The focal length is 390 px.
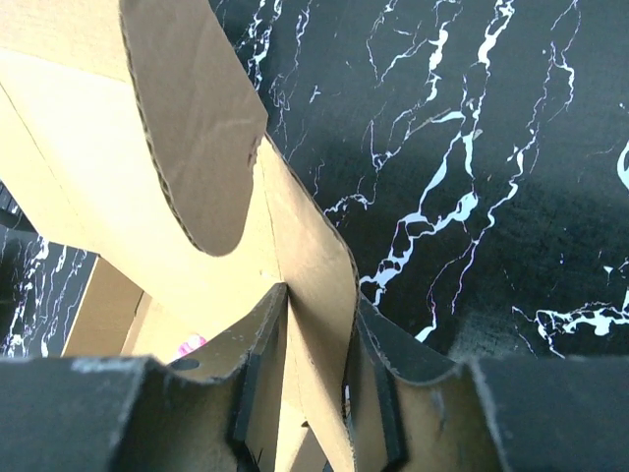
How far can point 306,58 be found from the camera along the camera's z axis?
13.11 inches

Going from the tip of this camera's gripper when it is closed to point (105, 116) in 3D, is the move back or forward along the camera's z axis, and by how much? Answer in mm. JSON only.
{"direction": "forward", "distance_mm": 26}

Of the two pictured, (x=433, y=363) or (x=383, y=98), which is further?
(x=383, y=98)

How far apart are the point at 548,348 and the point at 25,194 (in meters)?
0.405

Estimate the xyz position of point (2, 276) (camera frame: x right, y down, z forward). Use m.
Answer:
(-0.487, 0.056, 0.587)

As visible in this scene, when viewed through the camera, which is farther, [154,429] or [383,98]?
[383,98]

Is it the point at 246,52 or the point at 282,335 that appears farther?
the point at 246,52

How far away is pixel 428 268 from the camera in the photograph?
0.259m

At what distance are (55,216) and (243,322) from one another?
0.310 metres

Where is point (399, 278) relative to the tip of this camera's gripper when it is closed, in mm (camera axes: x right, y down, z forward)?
(58, 7, 119)

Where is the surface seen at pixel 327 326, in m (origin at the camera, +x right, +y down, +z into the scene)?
(0.003, 0.028, 0.125)

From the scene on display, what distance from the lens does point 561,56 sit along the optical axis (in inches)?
9.16

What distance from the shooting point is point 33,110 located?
0.223 m

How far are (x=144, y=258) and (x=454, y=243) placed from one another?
0.689 feet

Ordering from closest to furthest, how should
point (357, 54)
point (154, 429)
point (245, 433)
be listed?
point (154, 429) < point (245, 433) < point (357, 54)

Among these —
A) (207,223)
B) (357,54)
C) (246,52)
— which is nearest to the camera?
(207,223)

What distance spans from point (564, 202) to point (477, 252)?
5.7 centimetres

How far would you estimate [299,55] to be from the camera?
337 millimetres

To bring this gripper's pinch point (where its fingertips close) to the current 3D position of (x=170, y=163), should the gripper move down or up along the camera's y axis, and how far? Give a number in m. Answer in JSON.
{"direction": "up", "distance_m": 0.036}

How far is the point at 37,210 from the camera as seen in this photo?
33.3cm

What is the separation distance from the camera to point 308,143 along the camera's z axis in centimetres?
32.2

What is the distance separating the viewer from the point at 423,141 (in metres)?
0.271

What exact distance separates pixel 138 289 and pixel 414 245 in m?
0.294

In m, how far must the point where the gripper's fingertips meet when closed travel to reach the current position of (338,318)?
0.033

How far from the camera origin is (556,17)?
0.776 ft

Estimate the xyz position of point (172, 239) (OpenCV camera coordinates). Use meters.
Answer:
(-0.081, 0.000, 0.212)

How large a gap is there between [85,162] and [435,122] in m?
0.228
